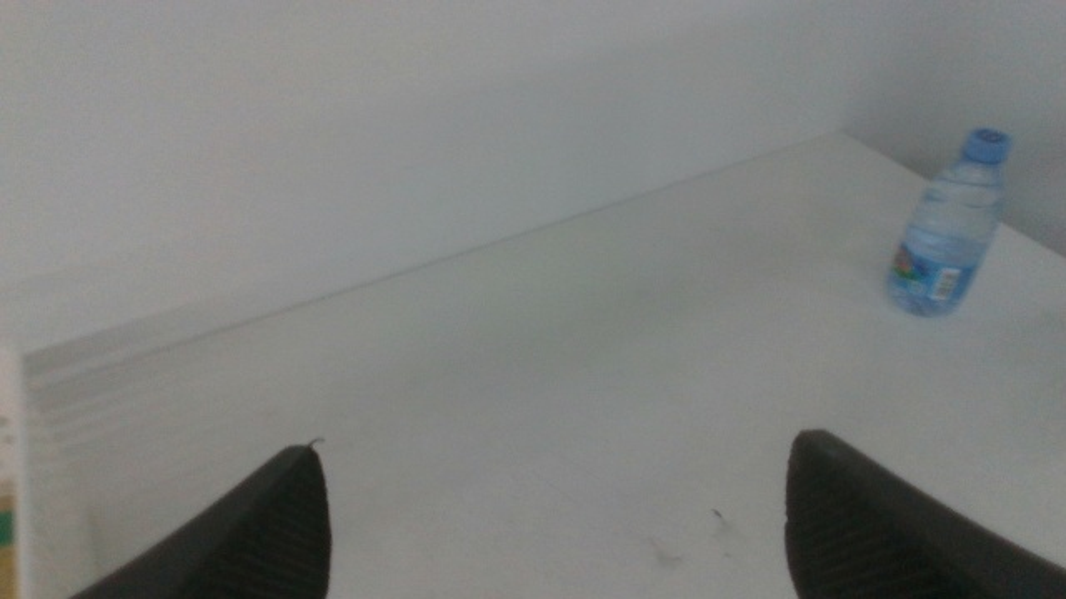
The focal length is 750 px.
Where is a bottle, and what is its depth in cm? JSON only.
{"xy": [945, 225], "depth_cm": 59.4}
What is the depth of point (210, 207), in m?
0.59
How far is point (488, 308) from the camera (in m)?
0.67
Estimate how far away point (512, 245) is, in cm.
74.0
